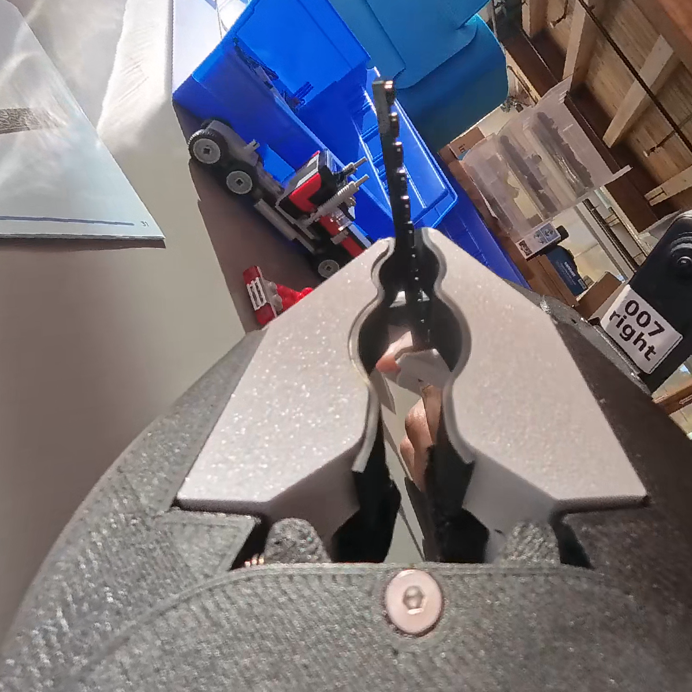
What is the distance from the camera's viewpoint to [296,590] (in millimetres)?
57

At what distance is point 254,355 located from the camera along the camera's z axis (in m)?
0.09

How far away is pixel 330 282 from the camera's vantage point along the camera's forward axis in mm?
109

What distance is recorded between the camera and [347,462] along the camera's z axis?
0.07 m

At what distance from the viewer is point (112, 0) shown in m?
0.30

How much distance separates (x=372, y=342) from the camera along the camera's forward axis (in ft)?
0.34

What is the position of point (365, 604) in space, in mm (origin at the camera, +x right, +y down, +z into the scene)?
(3, 27, 54)

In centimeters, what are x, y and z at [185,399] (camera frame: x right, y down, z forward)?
(-2.6, 0.8, 8.6)

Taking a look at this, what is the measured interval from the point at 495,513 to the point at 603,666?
0.03 metres

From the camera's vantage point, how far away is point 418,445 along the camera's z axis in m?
0.27

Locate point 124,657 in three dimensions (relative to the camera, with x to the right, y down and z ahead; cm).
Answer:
(-2.1, 3.0, 5.4)

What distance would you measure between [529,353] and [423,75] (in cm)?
65.5

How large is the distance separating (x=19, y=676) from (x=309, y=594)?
0.03m

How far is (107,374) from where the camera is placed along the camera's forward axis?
159mm

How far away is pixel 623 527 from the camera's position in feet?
0.20
